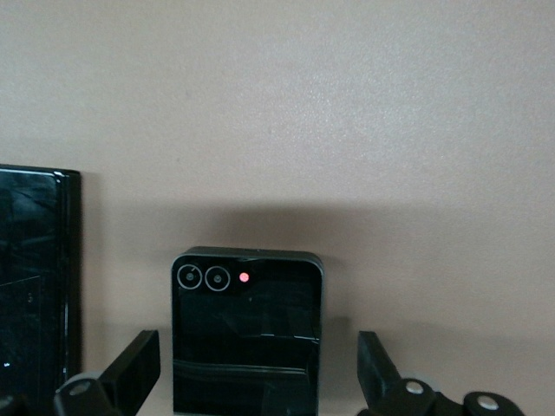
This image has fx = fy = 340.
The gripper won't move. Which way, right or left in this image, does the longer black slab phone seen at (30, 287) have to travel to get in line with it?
right

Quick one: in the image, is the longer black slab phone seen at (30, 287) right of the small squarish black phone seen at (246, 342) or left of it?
left

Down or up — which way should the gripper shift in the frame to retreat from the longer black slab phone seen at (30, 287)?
down

